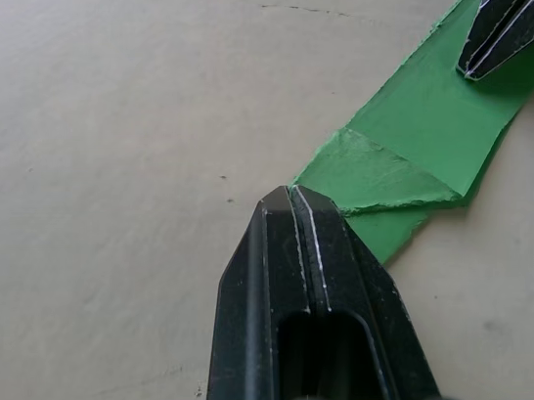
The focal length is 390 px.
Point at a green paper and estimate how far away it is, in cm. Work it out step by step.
Pixel: (411, 156)
Opposite edges: (395, 73), (488, 159)
Apparent span = √((488 - 395)² + (159 - 73)²) = 127 px
True span ≈ 4.0 cm
Depth = focal length × true span / apparent span = 390 × 4.0 / 127 = 12.3 cm
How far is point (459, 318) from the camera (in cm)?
10.0
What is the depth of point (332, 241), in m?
0.07
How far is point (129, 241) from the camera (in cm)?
10.2
